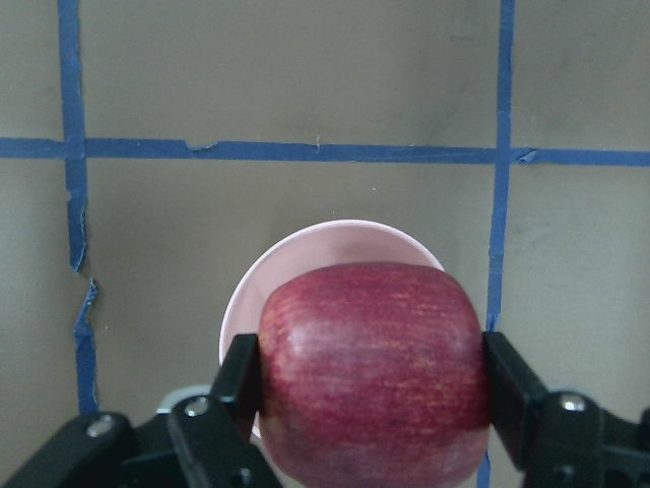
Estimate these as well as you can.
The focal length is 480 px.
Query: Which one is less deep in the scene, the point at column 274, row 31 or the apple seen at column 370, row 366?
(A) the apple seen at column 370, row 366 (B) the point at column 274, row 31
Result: A
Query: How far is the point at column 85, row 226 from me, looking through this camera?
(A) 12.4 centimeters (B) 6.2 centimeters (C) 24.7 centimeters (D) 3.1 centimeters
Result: C
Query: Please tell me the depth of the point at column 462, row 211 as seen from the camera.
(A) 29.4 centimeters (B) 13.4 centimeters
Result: A
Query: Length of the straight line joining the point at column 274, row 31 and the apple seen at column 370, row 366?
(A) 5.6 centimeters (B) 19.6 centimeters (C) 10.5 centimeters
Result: B
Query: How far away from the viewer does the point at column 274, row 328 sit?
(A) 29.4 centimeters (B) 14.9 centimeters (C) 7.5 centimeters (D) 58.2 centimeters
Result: B
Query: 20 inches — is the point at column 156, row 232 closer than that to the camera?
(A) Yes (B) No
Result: A
